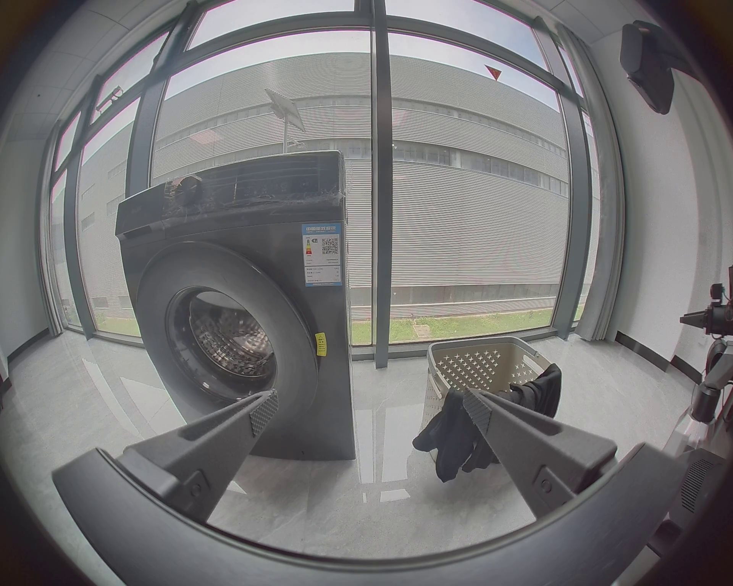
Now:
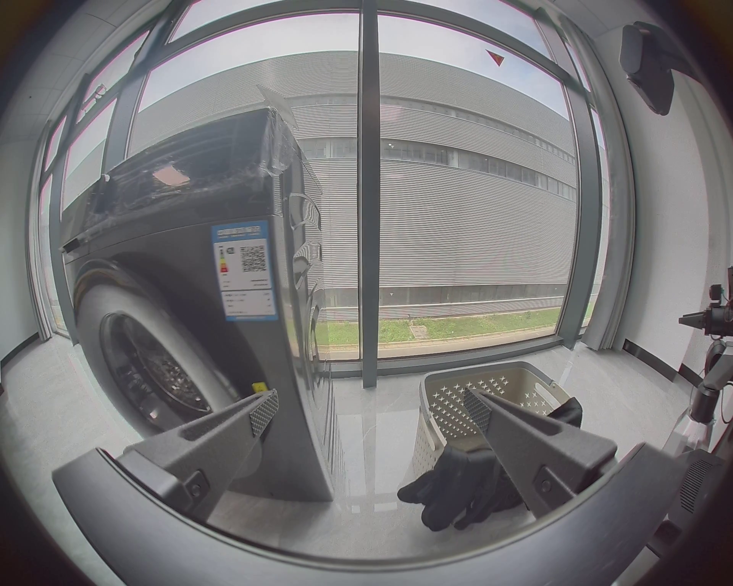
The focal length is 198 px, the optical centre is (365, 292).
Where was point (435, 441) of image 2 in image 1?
[441, 390]
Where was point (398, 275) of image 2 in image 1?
[404, 274]
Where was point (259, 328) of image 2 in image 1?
[327, 292]
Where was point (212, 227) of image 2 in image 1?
[302, 225]
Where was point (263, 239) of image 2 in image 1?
[337, 234]
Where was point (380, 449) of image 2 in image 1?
[393, 417]
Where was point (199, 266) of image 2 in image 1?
[289, 250]
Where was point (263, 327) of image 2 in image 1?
[330, 292]
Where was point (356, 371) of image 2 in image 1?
[369, 354]
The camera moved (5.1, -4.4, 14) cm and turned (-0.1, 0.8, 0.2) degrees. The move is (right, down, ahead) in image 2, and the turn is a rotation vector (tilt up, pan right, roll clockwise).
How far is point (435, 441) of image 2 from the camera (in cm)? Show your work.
In image 1: (441, 390)
Lens distortion: too large to triangulate
Depth ≈ 31.7 cm
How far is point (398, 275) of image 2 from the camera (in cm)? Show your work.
In image 1: (404, 274)
Lens distortion: small
Without the rotation = (404, 274) rotated by (0.1, -0.8, -0.2) degrees = (401, 274)
Disparity in x = 401 - 398 = 3 px, too small to triangulate
Depth ≈ 89.6 cm
